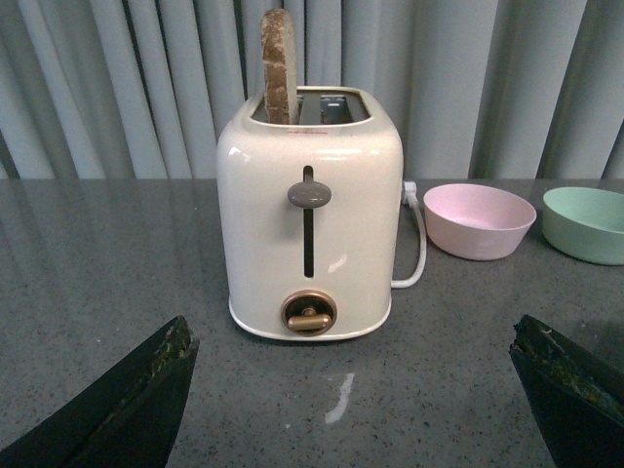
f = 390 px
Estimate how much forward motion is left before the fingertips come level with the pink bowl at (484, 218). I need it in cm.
Approximately 34.7 cm.

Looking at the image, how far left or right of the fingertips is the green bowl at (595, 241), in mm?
Right by 278 mm.

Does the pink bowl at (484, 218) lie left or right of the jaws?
Right.

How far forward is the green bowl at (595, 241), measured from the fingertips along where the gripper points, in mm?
Approximately 259 mm.

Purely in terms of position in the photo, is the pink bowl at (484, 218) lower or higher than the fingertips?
Higher.

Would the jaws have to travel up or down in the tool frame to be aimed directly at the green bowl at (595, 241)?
Down.

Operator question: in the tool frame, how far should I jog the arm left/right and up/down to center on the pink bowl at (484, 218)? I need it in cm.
Right by 20.3 cm / down by 14.6 cm.

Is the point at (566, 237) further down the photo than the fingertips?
No.

